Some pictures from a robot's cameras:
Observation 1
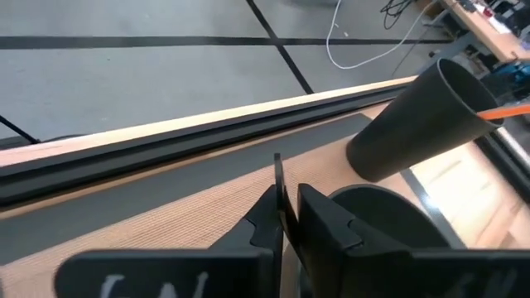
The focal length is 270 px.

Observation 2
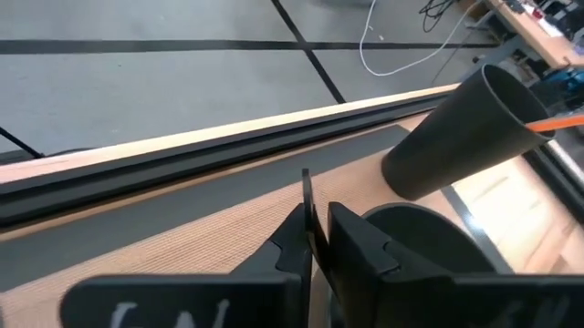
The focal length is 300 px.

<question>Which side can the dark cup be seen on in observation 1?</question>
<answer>Right</answer>
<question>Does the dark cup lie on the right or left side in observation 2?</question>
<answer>Right</answer>
